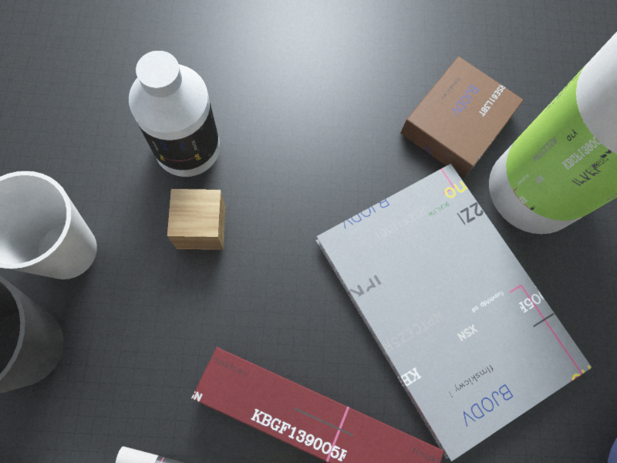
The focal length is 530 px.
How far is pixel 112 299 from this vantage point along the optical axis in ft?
1.482

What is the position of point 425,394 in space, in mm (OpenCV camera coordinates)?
(94, 131, 427)

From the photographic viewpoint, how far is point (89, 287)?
454mm

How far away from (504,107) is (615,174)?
6.13 inches

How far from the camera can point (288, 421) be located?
39.4 centimetres

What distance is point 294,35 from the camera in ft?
1.761

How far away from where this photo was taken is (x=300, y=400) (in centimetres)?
39.8

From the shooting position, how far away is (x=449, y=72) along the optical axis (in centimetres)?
50.1

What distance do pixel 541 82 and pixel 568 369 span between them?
281 mm

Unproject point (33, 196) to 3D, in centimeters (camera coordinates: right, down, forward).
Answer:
(-21.4, -2.7, 41.4)

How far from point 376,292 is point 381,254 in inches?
1.32

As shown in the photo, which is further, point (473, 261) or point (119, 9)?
point (119, 9)

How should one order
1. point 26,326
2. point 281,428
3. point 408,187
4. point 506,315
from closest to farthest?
point 26,326, point 281,428, point 506,315, point 408,187

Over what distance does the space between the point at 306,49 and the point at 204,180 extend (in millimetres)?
171

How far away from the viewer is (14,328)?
43.7cm

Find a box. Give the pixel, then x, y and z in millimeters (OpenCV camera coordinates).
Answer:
(460,116), at (140, -105, 488)

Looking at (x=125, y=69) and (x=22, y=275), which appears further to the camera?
(x=125, y=69)

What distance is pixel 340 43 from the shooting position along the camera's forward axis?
1.761 feet

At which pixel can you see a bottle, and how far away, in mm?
[174,114], 397 mm

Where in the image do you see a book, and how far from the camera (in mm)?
[451,310], 448 mm
